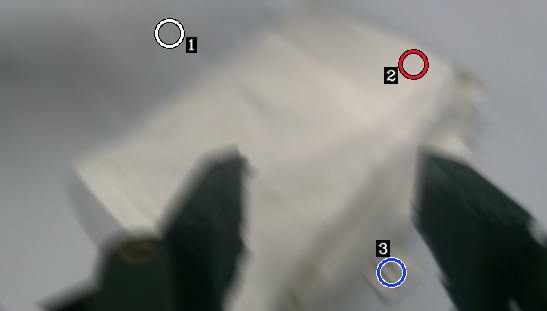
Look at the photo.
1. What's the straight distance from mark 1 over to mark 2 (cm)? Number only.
17.8
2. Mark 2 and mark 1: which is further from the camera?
mark 1
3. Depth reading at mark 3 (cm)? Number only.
16.1
